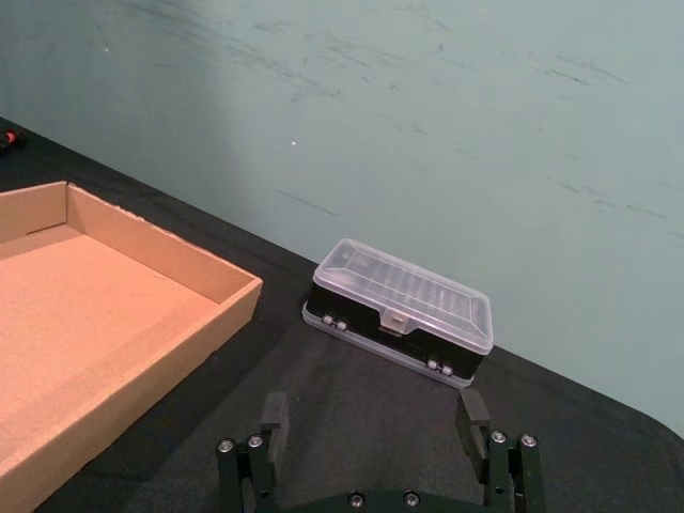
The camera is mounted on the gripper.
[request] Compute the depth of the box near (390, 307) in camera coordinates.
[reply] 0.339 meters
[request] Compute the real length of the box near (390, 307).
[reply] 0.152 meters
